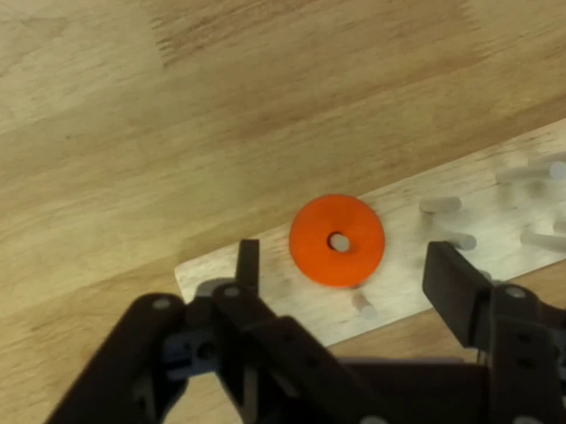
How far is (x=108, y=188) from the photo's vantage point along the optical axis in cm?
18.7

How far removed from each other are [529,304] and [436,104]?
10.2 cm

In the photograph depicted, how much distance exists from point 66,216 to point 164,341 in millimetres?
112

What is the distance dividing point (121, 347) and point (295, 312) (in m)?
0.104

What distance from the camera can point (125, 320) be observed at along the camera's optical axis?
4.15 inches

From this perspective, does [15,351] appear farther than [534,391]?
Yes

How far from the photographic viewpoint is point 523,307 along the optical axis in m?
0.117

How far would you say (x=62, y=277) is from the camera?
18.7 centimetres

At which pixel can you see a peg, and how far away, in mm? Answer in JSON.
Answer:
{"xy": [338, 242], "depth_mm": 181}

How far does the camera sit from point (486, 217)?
19.0 centimetres

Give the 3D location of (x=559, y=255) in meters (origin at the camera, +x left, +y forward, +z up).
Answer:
(-0.118, 0.190, -0.019)

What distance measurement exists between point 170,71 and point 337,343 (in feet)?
0.460

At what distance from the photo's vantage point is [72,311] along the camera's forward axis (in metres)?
0.188

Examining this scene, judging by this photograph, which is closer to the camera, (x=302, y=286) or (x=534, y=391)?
(x=534, y=391)

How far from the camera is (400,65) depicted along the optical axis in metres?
0.190

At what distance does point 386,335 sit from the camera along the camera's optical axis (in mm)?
192

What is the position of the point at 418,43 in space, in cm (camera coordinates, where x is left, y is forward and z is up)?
(-5.9, 19.0, 7.3)
